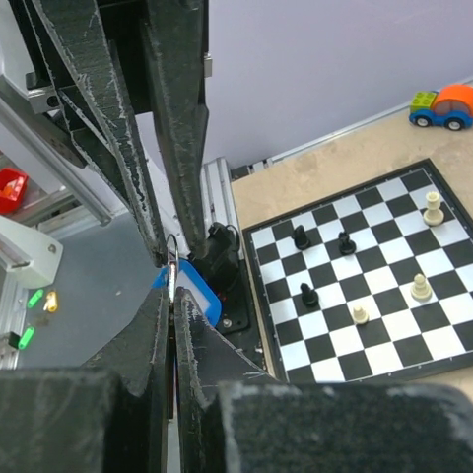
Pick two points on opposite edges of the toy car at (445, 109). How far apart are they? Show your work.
Actual size ≈ 6.1 cm
Opposite edges: (443, 125), (448, 86)
Size in the image = √((448 − 443)² + (125 − 86)²) = 39 px
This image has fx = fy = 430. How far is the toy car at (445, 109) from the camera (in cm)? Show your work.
Depth = focal length × actual size / size in the image = 430 × 6.1 / 39 = 67.3 cm
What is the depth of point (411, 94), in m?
0.804
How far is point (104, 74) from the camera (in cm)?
12.8
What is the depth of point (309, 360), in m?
0.583
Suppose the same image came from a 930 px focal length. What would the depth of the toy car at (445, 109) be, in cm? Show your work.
Depth = focal length × actual size / size in the image = 930 × 6.1 / 39 = 145.5 cm
